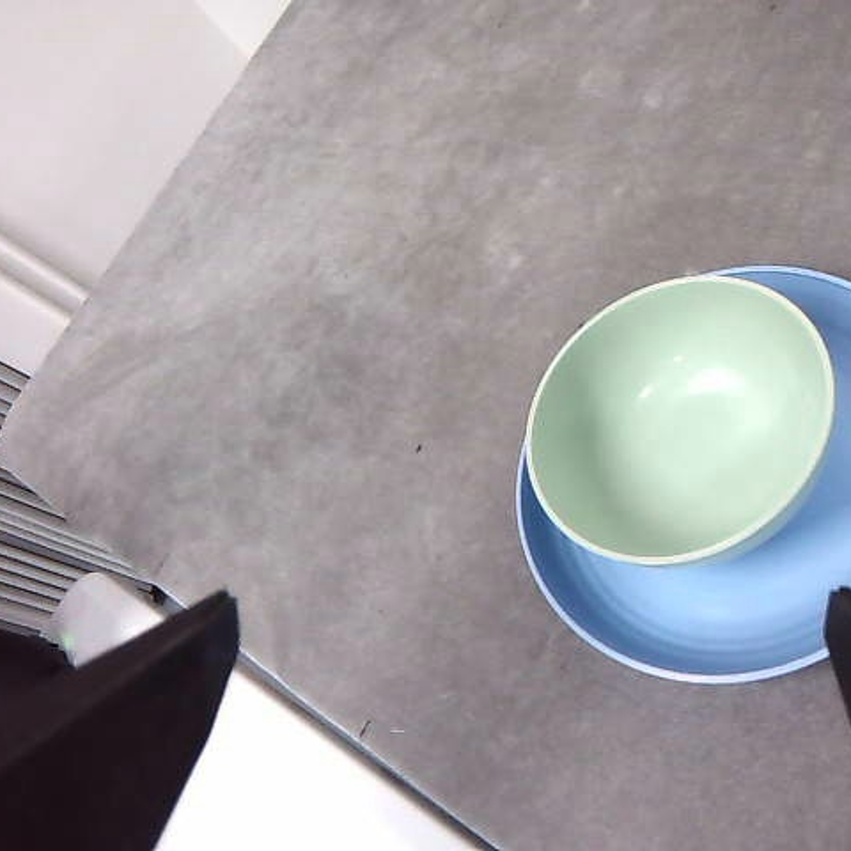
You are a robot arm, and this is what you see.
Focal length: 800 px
Is the strip of image to the left of the blue plate at (740, 619) wider than the strip to its right? Yes
If you ran np.flipud on the photo, which side would the blue plate at (740, 619) appear on, right or left? Right
